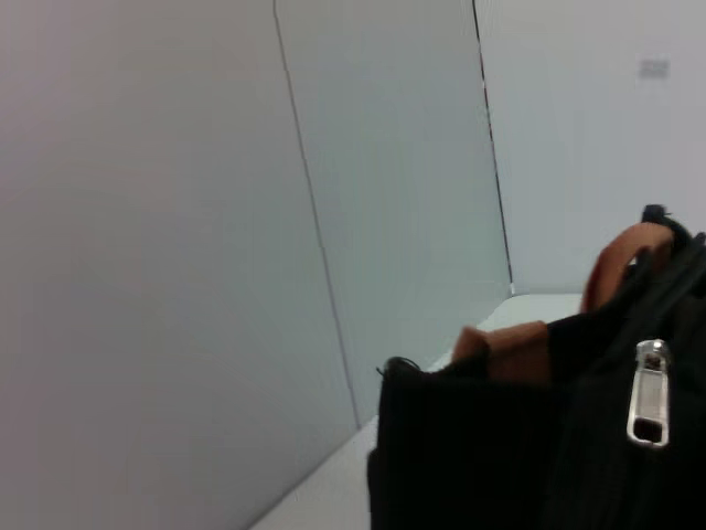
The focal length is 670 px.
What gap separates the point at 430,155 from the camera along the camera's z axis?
2.402 feet

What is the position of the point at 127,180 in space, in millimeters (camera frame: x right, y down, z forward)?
(-131, -52, 405)

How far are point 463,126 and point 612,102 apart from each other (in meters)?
0.169

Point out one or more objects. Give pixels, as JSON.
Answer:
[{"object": "bag", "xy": [475, 464]}]

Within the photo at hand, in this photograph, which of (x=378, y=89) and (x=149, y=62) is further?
(x=378, y=89)

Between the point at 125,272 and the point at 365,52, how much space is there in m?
0.333

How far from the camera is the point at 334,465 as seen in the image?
22.28 inches

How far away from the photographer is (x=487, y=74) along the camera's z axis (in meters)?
0.846

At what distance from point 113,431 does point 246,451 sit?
0.120 m

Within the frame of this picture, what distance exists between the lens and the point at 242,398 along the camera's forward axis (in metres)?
0.487

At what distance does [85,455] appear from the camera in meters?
0.383

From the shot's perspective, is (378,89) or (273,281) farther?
(378,89)

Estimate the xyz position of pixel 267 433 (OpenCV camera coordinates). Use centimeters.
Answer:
(-5.9, 12.5, 51.0)

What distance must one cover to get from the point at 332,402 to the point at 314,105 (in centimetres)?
25.2

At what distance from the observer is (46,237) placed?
363 millimetres

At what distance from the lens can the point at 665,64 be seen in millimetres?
738

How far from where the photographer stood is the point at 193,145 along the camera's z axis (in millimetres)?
447
